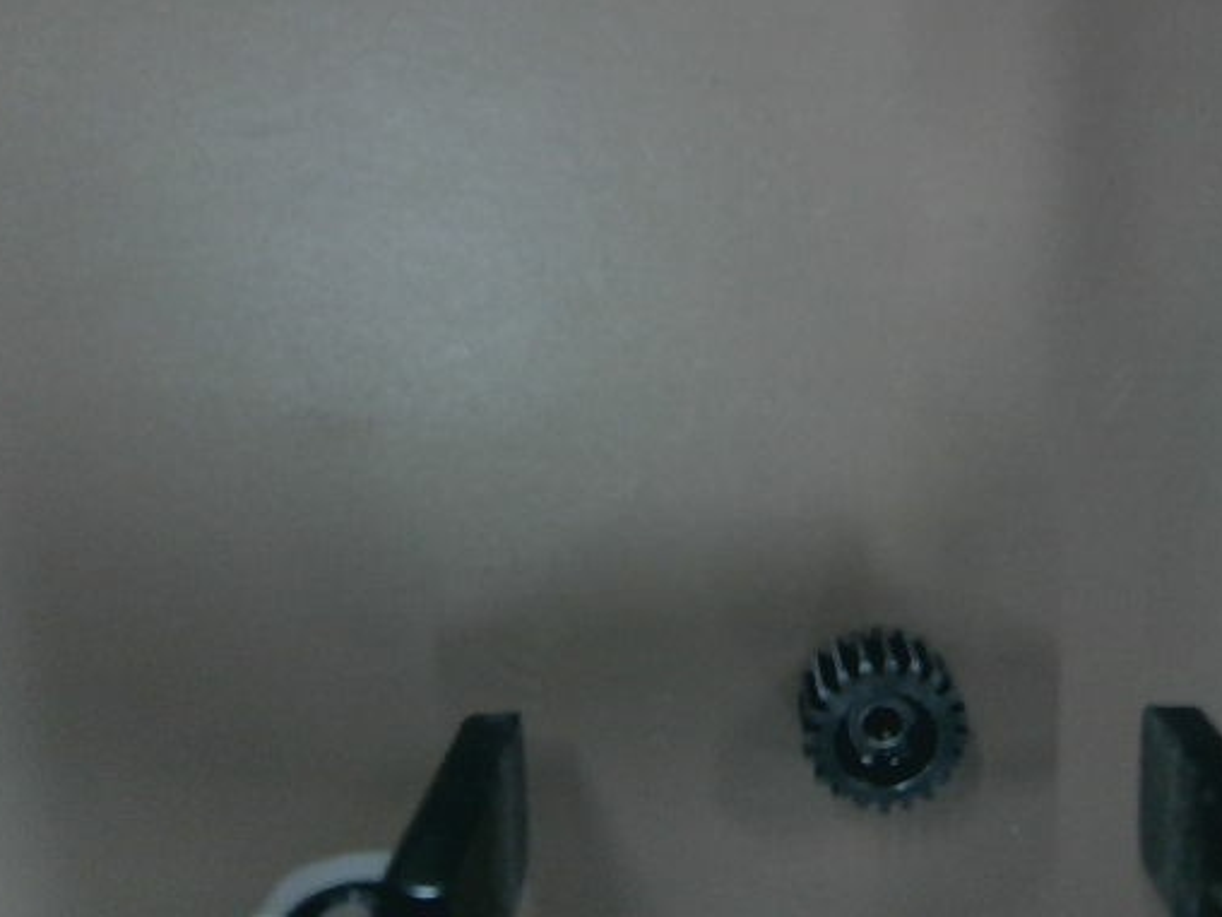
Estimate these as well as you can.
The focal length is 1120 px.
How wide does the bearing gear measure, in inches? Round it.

1

